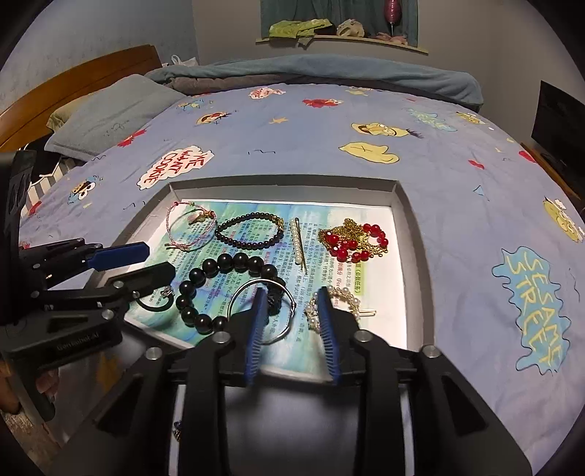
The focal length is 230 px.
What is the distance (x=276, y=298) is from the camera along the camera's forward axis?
166 millimetres

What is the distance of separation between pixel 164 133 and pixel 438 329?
765 millimetres

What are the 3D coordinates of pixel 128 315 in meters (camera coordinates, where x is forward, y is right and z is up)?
(0.165, -0.154, -0.072)

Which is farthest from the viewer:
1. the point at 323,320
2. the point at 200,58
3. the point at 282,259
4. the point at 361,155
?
the point at 200,58

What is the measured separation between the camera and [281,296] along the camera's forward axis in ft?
0.560

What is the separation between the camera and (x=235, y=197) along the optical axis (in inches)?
10.64

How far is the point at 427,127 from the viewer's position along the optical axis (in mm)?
439

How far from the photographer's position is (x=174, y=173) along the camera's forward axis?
36.0cm

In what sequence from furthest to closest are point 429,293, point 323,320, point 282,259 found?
1. point 282,259
2. point 429,293
3. point 323,320

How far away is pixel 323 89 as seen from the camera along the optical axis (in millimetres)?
754

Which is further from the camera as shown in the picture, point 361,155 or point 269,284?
point 361,155

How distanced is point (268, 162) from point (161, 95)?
1.015m

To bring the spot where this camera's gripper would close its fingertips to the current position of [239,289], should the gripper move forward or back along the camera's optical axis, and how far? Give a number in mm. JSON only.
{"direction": "forward", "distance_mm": 38}

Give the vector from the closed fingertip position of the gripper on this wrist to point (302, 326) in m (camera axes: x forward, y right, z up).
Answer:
(0.026, 0.008, -0.026)

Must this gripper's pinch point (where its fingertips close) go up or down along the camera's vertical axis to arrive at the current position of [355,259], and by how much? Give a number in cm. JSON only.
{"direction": "up", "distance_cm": 2.0}

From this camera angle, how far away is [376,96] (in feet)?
2.177

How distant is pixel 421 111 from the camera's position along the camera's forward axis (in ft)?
1.781

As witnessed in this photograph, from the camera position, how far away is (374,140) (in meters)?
0.373

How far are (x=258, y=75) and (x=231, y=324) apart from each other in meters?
1.146

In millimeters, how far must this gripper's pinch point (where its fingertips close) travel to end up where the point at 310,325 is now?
38

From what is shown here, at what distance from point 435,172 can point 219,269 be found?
1.088 ft

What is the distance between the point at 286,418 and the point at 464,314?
15.7cm

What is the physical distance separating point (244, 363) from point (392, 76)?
1143 mm

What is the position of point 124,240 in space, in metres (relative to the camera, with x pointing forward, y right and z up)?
(0.212, -0.194, 0.000)

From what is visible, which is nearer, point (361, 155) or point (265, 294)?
point (265, 294)

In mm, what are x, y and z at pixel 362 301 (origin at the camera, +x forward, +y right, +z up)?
(162, 56, -47)

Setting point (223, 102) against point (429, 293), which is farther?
point (223, 102)
